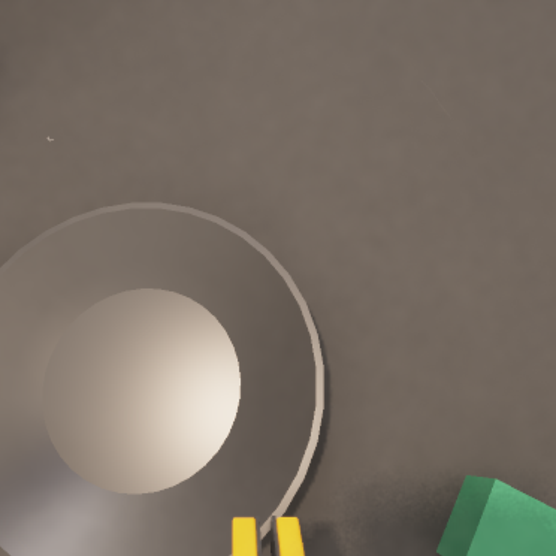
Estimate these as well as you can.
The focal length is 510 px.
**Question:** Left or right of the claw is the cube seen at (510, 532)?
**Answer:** right

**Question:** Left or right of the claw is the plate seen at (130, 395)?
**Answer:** left

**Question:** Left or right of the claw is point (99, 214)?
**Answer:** left

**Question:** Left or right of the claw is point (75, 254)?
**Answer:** left

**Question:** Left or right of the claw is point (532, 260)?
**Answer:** right

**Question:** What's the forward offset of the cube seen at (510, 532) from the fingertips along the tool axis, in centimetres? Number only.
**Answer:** 2.5

